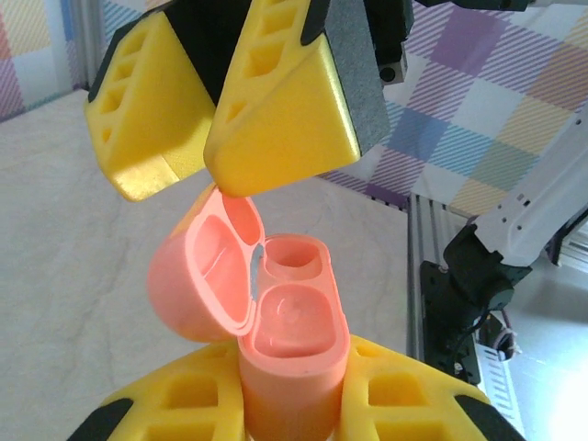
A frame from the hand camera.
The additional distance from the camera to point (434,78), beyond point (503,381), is 16.9 cm.
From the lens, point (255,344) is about 6.6 cm away.
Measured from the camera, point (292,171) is 8.9 cm away.
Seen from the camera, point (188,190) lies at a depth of 58.4 cm.
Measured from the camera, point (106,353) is 36.2 cm away.
